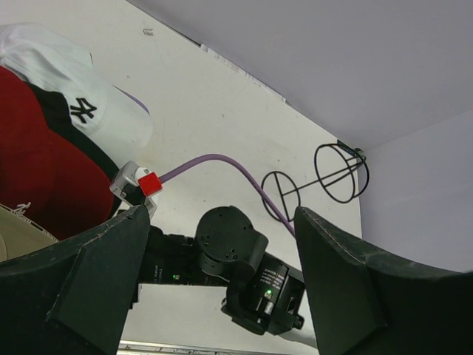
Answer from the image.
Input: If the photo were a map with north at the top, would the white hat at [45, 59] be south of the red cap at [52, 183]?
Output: No
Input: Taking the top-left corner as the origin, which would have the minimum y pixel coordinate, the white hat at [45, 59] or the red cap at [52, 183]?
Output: The white hat
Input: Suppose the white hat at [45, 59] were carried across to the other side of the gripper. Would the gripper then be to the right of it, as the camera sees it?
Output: No
